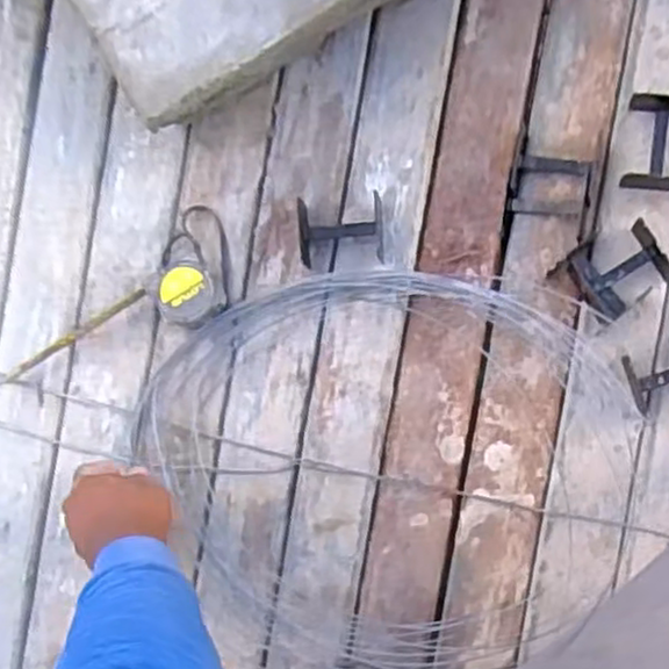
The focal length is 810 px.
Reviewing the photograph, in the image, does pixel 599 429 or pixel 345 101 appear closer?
pixel 599 429

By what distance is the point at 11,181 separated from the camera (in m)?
0.887

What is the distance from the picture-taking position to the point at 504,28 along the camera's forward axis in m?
0.832

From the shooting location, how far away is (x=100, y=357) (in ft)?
2.769

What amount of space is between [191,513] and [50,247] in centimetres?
30.4

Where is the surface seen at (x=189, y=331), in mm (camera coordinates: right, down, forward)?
(-141, 1, 829)

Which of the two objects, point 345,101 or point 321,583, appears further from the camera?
point 345,101

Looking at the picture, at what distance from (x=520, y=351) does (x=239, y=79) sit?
13.70 inches

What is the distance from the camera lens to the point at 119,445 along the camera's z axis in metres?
0.830

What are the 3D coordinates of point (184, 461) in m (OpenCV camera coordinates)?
(-0.146, 0.128, 0.803)

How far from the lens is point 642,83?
0.798 metres

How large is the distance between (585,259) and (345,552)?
364 mm

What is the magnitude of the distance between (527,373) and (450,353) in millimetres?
78

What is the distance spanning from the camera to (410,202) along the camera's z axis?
2.670 ft

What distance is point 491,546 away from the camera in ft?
2.470

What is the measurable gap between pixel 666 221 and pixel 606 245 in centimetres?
6.7

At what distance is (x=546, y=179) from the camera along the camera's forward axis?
31.40 inches

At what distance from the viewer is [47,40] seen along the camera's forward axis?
35.62 inches

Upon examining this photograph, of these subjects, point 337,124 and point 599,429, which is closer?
point 599,429

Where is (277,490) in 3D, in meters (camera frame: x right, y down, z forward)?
(-0.056, 0.157, 0.797)

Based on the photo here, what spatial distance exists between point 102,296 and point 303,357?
0.699 feet
